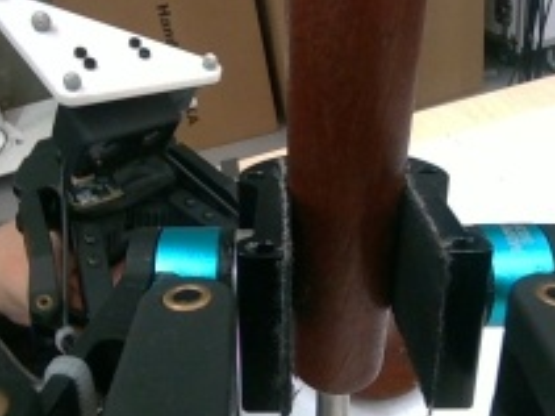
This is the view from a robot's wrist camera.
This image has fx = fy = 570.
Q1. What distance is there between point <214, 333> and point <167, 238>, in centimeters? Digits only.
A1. 2.7

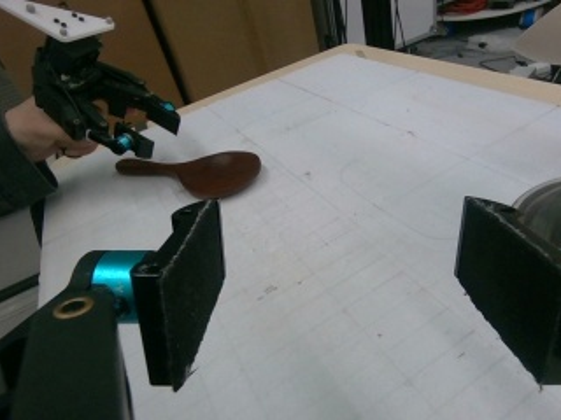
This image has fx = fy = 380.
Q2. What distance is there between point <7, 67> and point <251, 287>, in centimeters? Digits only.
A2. 182.2

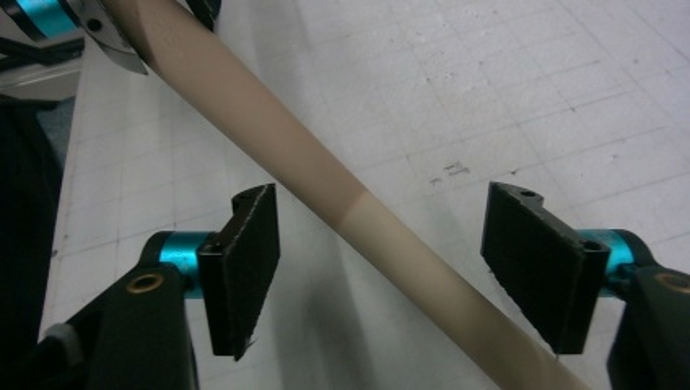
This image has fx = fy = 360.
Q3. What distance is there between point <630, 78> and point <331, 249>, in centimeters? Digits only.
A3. 14.4

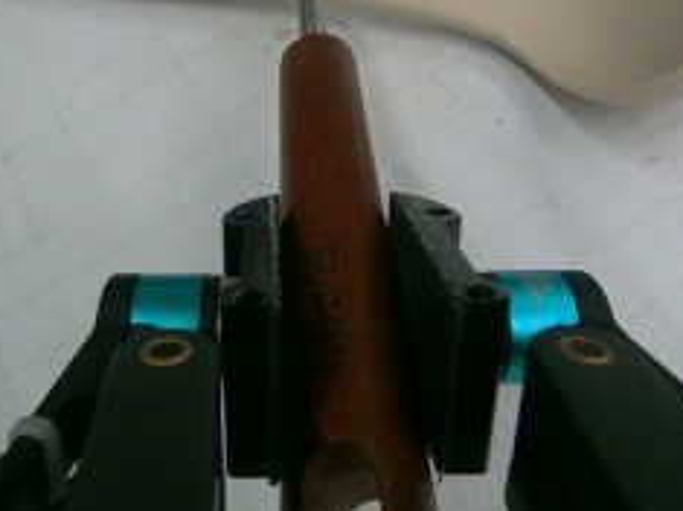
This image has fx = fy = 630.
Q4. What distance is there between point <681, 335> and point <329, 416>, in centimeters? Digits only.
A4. 12.7

